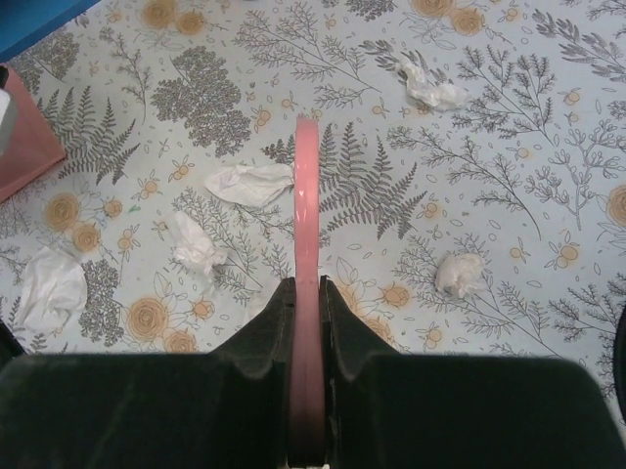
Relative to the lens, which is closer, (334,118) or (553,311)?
(553,311)

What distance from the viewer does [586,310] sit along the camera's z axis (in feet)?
1.006

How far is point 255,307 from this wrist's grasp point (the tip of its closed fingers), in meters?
0.198

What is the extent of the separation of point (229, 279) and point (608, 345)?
12.49 inches

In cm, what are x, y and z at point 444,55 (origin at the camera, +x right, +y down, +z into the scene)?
(12.4, -17.4, 36.2)

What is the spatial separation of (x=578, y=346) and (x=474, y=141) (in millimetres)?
190

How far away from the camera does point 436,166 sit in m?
0.344

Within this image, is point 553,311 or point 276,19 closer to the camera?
point 553,311

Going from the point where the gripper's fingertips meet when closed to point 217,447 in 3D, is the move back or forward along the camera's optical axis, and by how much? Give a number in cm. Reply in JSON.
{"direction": "back", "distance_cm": 11.5}

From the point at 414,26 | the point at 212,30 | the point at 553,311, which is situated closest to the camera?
the point at 553,311

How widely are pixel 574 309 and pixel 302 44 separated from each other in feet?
1.131

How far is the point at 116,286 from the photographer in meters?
0.364

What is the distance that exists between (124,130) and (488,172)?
0.357m

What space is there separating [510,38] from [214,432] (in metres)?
0.428

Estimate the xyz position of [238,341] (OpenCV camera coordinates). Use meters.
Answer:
(-0.017, 0.023, 0.086)

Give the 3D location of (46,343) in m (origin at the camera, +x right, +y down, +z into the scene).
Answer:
(-0.255, 0.100, 0.363)

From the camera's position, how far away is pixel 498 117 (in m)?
0.344

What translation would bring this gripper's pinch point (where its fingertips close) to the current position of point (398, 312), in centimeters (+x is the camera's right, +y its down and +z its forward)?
(7.4, 4.3, 17.7)

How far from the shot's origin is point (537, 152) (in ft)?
1.095

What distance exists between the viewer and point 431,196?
339 millimetres

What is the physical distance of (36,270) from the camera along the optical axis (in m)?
0.369

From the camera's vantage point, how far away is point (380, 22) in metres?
0.377

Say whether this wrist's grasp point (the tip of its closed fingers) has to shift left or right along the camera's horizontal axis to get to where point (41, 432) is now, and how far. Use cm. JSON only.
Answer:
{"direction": "left", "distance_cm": 2.0}

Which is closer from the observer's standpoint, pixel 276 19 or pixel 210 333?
pixel 210 333

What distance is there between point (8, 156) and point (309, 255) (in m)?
0.421

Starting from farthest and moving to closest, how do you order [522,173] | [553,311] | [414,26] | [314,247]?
[414,26] > [522,173] > [553,311] > [314,247]

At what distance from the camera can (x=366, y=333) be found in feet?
0.300
